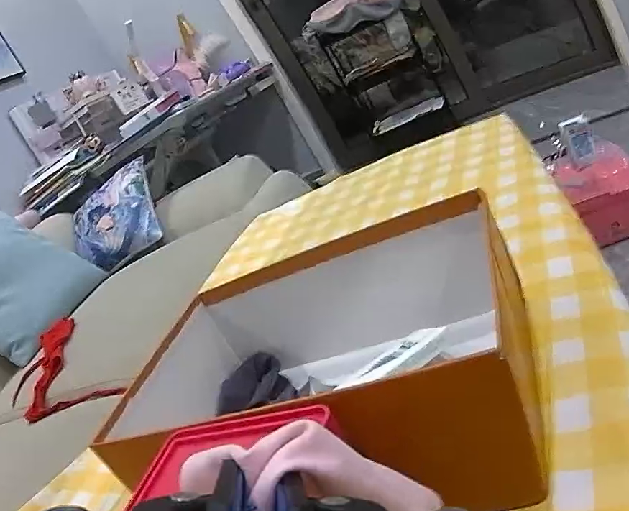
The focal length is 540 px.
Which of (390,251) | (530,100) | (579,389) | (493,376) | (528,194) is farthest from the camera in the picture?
(530,100)

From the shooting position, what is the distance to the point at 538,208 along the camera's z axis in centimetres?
56.4

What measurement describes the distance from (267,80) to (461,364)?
2411 mm

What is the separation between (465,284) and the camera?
43.5 centimetres

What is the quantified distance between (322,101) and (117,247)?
1592 millimetres

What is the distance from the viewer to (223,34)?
2.549 m

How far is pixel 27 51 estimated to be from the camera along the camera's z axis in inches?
80.20

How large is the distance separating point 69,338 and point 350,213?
63.9 centimetres

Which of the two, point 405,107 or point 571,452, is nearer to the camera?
point 571,452

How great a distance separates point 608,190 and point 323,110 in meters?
1.866

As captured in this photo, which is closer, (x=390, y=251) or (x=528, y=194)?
(x=390, y=251)

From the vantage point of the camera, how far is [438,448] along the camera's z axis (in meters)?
0.254

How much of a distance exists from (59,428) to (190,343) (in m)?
0.391

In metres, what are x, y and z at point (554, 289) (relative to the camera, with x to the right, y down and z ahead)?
(0.205, 0.023, 0.426)

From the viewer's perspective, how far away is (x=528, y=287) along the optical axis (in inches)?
17.69

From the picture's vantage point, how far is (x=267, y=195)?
1.451 m

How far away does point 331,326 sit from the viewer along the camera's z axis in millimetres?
489

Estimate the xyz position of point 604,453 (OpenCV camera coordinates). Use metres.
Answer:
(0.172, 0.106, 0.265)

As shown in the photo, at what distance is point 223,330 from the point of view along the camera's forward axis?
20.38 inches

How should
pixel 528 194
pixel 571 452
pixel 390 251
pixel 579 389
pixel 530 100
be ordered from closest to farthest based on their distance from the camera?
pixel 571 452
pixel 579 389
pixel 390 251
pixel 528 194
pixel 530 100

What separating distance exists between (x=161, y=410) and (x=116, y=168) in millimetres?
1486

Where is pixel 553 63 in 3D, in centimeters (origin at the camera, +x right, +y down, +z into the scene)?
(120.8, -100.7, 242.5)

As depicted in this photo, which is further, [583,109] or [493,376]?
[583,109]
